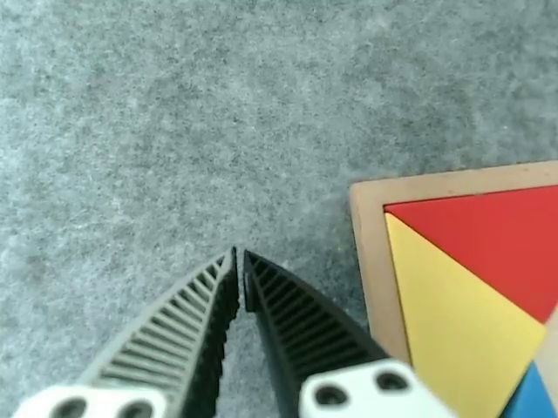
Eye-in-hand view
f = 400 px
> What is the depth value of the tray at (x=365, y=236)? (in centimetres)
roughly 13 cm
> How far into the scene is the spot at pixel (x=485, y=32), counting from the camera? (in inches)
roughly 6 in
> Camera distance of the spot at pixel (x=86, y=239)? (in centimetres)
roughly 13 cm
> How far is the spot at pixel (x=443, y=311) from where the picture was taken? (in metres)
roughly 0.13 m
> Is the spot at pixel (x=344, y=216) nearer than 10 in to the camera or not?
yes
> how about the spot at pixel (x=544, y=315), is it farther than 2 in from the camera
yes
